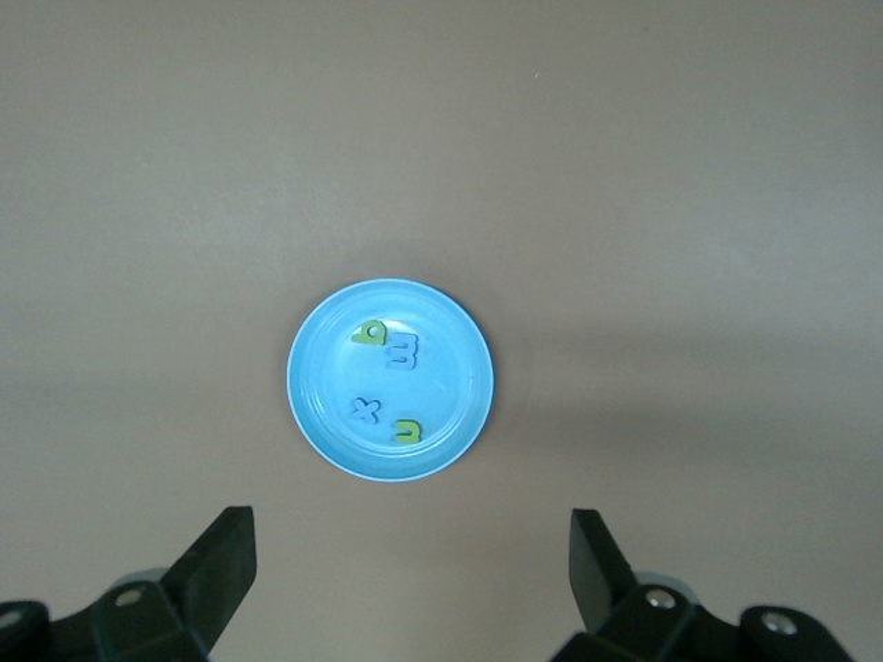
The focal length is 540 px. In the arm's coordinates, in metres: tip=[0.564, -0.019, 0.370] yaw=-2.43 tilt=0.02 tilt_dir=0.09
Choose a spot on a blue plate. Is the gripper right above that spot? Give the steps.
Blue plate: pixel (311, 378)
Spot straight below the gripper: (443, 371)
Offset right in the image: about -0.132 m
Offset up in the image: about -0.005 m
Image right, in the arm's axes = (cos(yaw), sin(yaw)) = (cos(-2.43), sin(-2.43)) = (-0.757, -0.653)
Image up, in the arm's axes = (-sin(yaw), cos(yaw)) = (0.653, -0.757)
Move = offset right * image right + offset up * image up = -0.132 * (-0.757, -0.653) + (-0.005) * (0.653, -0.757) = (0.097, 0.090) m
Goal = tip + move = (0.564, -0.019) + (0.097, 0.090) = (0.661, 0.071) m
Length of the move = sqrt(0.097^2 + 0.090^2) = 0.132 m
Lined up (within 0.02 m)? 0.132 >= 0.02, so no
